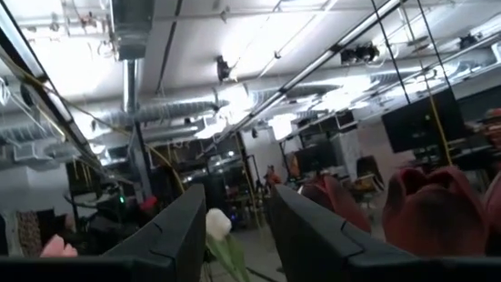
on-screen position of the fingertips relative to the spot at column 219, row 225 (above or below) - above
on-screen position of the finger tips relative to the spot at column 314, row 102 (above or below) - below
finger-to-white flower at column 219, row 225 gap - 12.8 in
